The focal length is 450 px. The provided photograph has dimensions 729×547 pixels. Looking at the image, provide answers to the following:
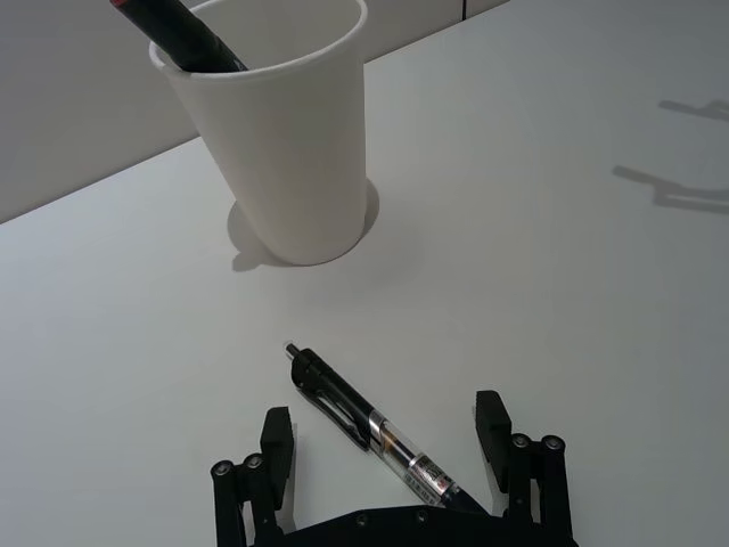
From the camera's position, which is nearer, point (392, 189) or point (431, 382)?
point (431, 382)

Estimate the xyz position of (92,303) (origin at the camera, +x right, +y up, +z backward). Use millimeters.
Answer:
(-147, -20, -239)

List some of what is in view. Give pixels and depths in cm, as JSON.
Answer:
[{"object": "pen", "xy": [361, 424], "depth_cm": 17.7}]

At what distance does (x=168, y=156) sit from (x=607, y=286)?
0.30m

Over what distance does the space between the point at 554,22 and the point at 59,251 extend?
448mm

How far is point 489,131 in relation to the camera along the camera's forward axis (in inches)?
12.29

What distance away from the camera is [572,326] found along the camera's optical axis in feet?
0.68

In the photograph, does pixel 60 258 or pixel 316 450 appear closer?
pixel 316 450

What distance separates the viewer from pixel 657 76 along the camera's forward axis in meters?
0.34

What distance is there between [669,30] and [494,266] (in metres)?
0.33

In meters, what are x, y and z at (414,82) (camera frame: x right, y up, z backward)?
(0.039, 0.150, -0.364)

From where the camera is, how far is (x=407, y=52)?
0.40m

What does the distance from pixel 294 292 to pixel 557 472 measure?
0.467 feet

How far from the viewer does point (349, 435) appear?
184 mm

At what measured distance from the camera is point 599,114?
1.041 ft

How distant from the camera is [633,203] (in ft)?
0.84

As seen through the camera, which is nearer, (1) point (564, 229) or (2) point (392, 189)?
(1) point (564, 229)

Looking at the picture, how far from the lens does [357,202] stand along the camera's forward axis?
0.22 metres
